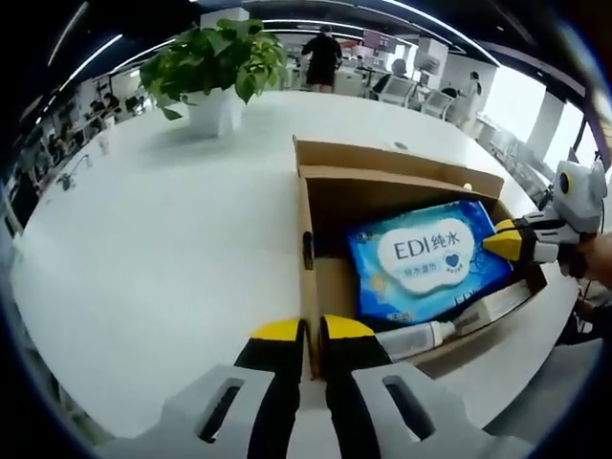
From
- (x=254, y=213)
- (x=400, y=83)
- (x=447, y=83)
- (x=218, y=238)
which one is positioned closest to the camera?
(x=218, y=238)

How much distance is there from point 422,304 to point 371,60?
3.595 meters

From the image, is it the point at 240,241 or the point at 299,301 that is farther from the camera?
the point at 240,241

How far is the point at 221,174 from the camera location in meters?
0.316

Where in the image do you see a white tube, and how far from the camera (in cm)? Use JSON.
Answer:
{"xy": [430, 336], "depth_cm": 14.1}

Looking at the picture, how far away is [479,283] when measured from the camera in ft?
0.459

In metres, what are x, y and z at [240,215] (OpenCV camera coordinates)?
(-0.097, -0.016, 0.257)

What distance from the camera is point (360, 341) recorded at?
7.9cm

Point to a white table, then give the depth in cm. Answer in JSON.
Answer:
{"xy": [143, 238], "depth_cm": 21.4}

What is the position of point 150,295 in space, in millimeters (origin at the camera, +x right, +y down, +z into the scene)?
(-187, 77, 166)

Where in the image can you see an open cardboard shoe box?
(402,177)

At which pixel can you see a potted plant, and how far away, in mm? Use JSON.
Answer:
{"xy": [214, 67], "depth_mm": 262}

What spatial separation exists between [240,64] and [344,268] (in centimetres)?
43.2

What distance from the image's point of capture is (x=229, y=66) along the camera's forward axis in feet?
0.920

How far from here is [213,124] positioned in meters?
0.398

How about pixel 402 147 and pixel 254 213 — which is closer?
pixel 254 213

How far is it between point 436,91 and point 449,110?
2.032ft

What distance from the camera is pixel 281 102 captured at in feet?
2.129

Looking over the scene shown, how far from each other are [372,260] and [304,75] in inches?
115.62

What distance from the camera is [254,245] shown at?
0.229m

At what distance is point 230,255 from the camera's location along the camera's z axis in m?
0.216
